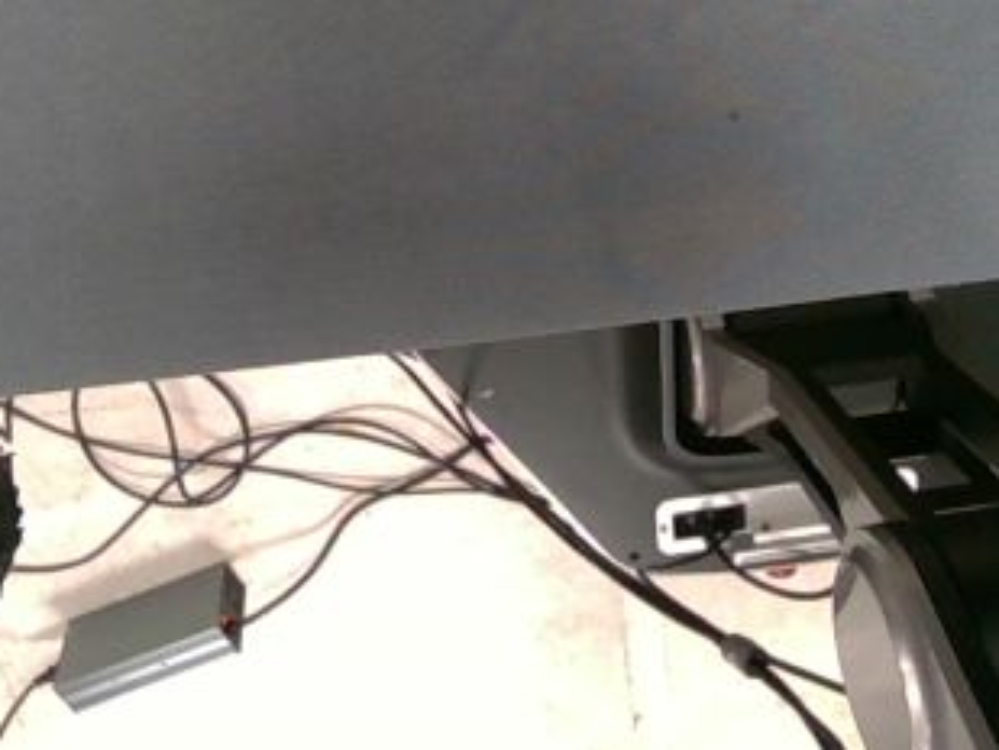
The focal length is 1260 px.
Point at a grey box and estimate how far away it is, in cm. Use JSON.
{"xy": [160, 635], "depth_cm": 138.1}
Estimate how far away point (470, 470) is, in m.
1.368
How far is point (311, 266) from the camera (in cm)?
22.5
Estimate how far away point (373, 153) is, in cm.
21.6
